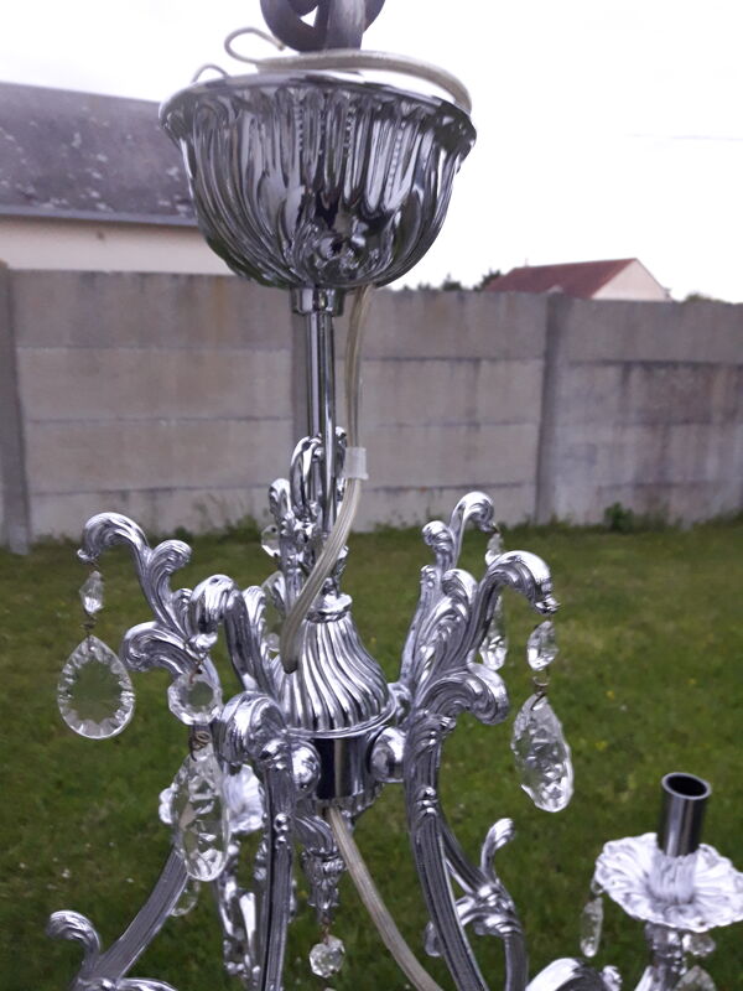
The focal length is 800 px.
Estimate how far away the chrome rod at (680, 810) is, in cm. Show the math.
Endpoints: (686, 773), (679, 857)
Actual size ≈ 4.8 cm
Apparent size = sqrt((686 - 679)^2 + (857 - 773)^2) = 84 px
Distance from the camera = focal length * actual size / apparent size = 800 * 4.8 / 84 = 45.7 cm
